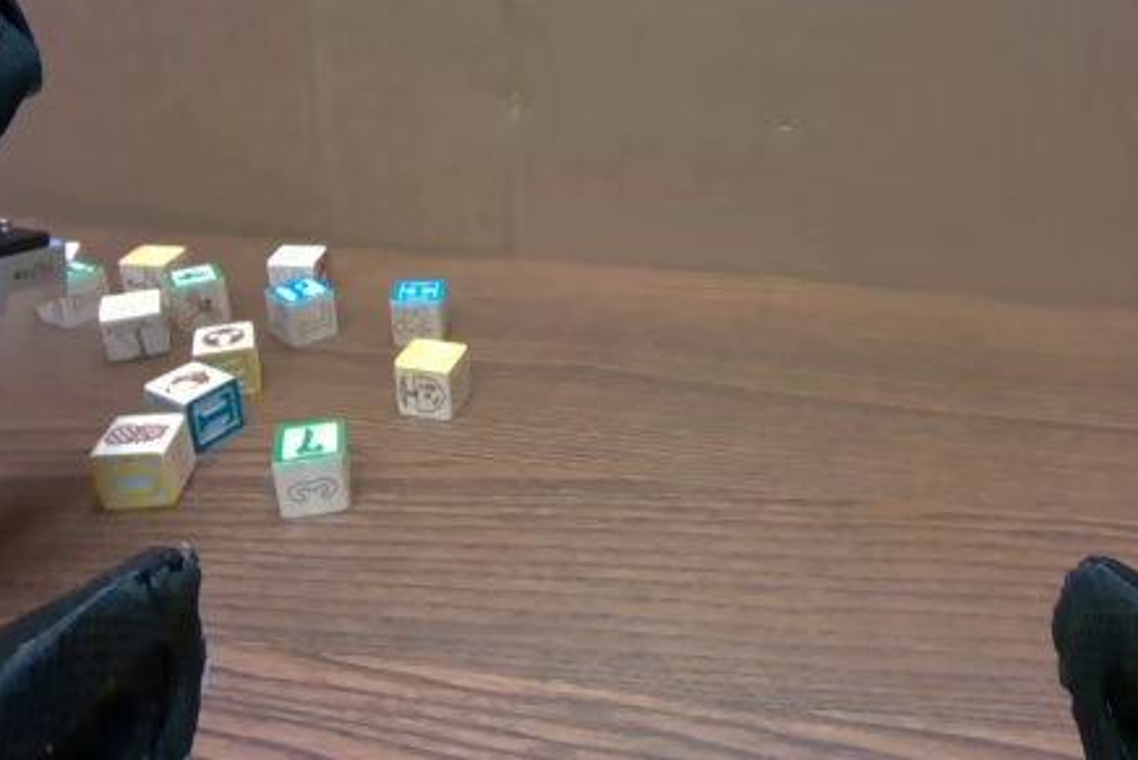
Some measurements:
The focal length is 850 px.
open gripper how much for the green block (cm)?
Answer:
3.2 cm
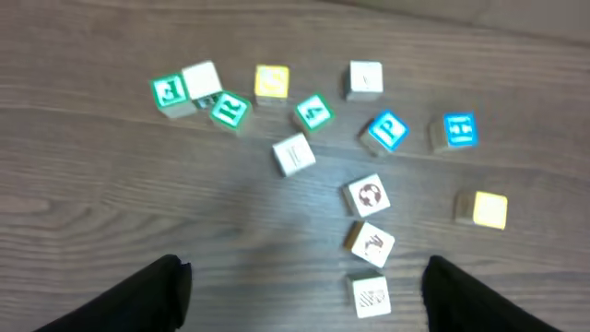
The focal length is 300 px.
open gripper how much for the yellow cube at pixel (x=272, y=82) (cm)?
Answer:
3.1 cm
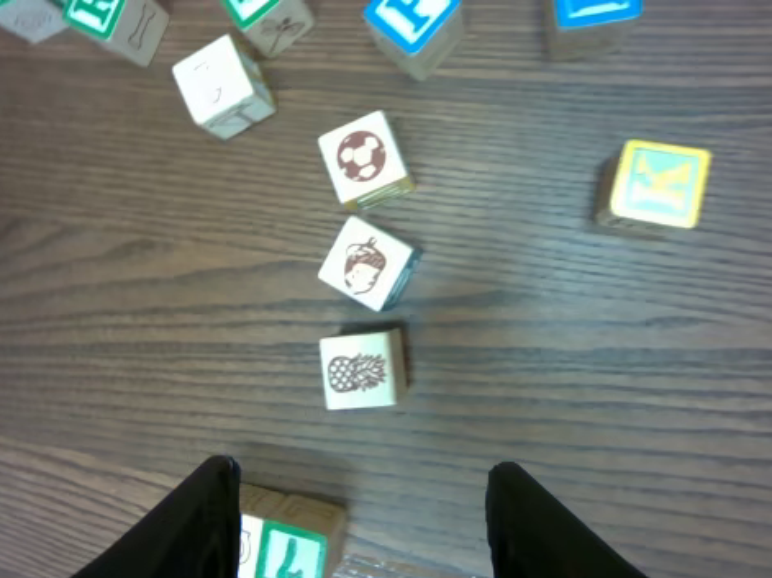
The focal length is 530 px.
open gripper how much for the yellow block at pixel (x=661, y=180) (cm)?
Answer:
3.1 cm
